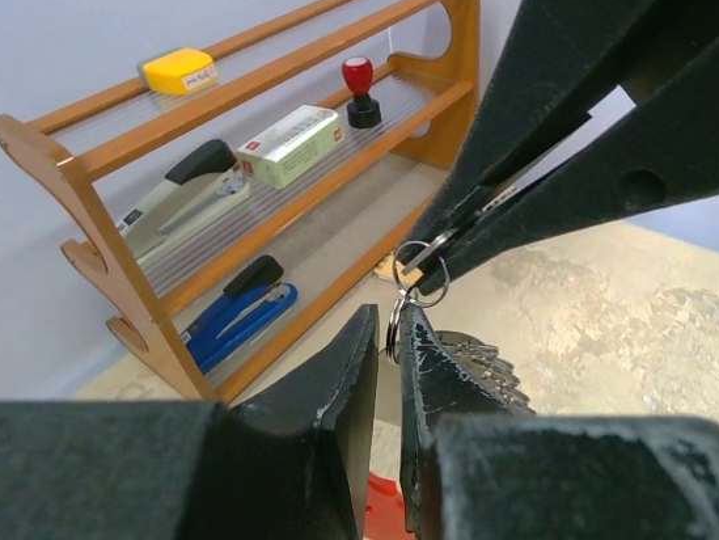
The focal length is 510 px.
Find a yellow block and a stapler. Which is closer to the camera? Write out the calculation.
Yellow block: pixel (182, 71), depth ≈ 38.2 cm
Stapler: pixel (256, 298), depth ≈ 56.5 cm
Depths: 38.2 < 56.5
Closer: yellow block
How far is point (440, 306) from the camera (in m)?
0.59
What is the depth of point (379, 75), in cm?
71.5
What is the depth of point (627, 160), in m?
0.09
